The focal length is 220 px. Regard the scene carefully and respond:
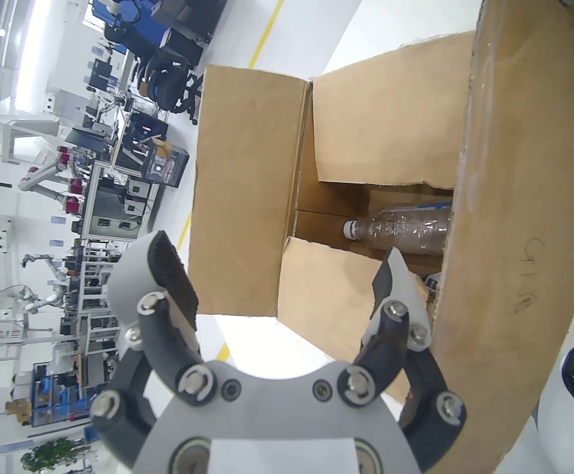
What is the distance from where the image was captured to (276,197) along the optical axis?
276 mm

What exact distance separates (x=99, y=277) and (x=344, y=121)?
5714mm

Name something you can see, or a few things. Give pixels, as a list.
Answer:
- clear plastic bottle [404,228]

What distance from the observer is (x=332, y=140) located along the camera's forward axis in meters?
0.258

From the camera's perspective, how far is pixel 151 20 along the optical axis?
2.741m

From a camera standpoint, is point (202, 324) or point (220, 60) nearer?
point (202, 324)

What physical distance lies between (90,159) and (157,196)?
952 millimetres

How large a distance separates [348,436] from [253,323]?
0.552 m

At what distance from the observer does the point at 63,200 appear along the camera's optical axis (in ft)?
9.382

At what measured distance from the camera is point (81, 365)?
388.7 cm

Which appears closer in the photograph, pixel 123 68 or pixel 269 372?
pixel 269 372

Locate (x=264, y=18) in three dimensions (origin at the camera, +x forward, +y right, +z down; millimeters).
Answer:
(1914, -147, -2110)

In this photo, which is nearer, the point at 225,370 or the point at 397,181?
the point at 225,370

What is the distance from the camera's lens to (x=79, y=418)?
415.9cm

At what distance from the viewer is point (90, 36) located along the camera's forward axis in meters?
4.092

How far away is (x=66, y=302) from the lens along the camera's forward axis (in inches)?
153.32

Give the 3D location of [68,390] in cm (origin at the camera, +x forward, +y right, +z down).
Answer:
(400.0, -439.6, 312.6)

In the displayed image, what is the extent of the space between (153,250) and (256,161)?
199 millimetres
